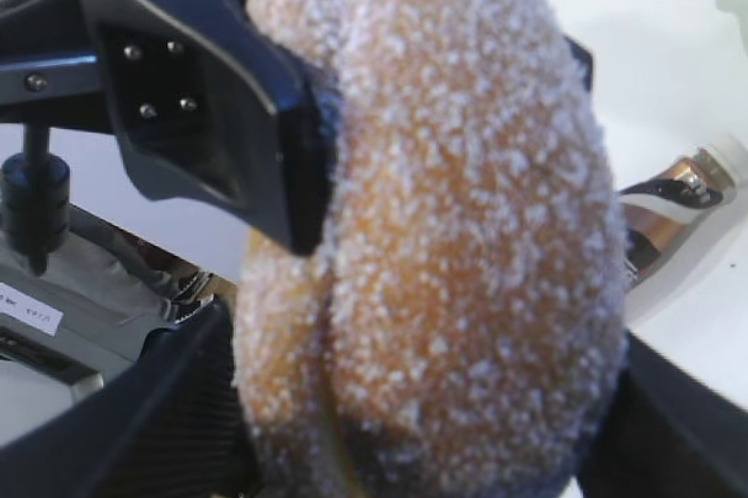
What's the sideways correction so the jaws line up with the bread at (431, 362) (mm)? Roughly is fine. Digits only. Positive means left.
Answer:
-4
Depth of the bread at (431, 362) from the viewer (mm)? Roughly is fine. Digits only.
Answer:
76
